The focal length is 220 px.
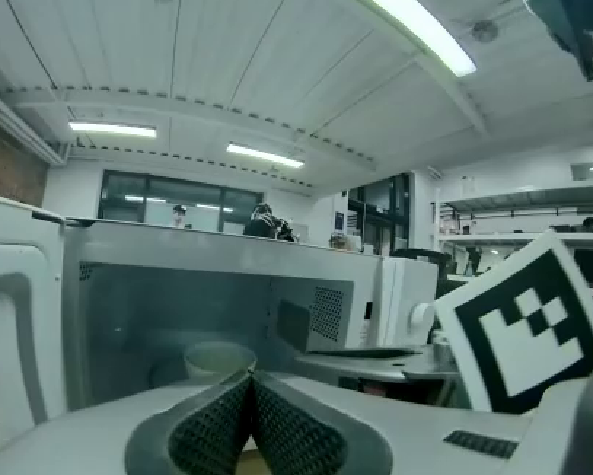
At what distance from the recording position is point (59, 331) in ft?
0.306

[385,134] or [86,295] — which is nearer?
[86,295]

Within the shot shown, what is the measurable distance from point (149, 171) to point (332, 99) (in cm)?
372.0

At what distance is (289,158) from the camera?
3395 millimetres

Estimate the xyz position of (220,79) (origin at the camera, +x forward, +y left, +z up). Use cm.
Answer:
(213.7, 76.1, 180.6)

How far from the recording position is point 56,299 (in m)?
0.094

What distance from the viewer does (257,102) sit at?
8.478ft

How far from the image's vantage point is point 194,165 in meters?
4.262

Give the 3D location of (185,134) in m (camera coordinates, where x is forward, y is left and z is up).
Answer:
(3.239, 1.759, 1.771)

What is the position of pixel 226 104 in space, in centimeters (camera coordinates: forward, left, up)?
(256.7, 82.7, 175.0)

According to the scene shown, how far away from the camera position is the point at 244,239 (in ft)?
0.646

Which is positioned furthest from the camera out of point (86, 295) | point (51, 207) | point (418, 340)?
point (51, 207)

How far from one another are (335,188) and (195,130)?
126.03 inches

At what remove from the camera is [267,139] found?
350.9 cm

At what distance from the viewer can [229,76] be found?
2.110 metres

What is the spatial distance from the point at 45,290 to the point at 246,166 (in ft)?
15.926

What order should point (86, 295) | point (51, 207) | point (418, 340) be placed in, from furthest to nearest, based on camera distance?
point (51, 207) > point (418, 340) > point (86, 295)

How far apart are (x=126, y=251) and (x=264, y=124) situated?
324.0cm

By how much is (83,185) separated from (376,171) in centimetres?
563.5

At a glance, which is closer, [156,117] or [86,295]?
[86,295]

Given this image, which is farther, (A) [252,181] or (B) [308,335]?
(A) [252,181]

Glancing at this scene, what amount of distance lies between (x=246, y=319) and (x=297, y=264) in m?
0.293

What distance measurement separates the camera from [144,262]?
15.4 cm
